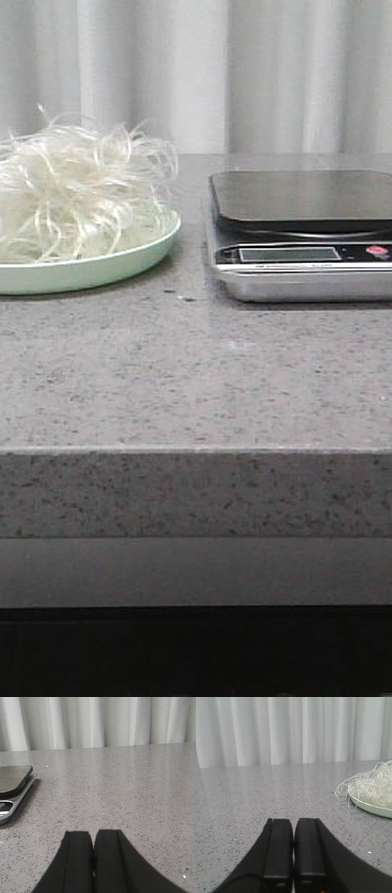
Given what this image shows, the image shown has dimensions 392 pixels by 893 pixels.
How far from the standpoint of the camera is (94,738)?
30.43 inches

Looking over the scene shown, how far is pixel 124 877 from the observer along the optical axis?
7.8 centimetres

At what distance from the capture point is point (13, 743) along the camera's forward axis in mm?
779

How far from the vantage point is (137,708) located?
716 millimetres

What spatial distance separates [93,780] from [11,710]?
17.71 inches

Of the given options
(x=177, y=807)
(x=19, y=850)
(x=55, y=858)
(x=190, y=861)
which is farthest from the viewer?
(x=177, y=807)

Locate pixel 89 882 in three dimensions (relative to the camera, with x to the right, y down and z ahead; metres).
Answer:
(-0.003, 0.028, 0.074)

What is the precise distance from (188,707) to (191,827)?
56.6cm

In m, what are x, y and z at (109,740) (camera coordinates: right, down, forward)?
(0.042, -0.193, 0.786)

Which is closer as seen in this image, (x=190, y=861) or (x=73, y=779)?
(x=190, y=861)

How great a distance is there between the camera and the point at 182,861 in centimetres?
24.8

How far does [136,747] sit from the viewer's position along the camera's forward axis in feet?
2.408

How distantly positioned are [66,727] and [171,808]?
53.2cm

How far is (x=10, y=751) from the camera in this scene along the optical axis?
0.753 meters

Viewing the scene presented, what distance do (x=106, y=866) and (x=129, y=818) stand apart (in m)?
0.252

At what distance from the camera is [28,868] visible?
0.246m

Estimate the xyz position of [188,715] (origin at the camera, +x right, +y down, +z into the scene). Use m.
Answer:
(0.300, -0.266, 0.750)

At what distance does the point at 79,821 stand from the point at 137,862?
253mm

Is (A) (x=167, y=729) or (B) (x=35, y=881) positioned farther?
(A) (x=167, y=729)

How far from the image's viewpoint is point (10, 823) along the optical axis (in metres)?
0.329

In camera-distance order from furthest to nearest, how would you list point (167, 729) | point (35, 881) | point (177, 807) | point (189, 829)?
point (167, 729), point (177, 807), point (189, 829), point (35, 881)

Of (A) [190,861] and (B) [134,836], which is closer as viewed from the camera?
(A) [190,861]

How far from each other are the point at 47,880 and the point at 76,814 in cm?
27.7
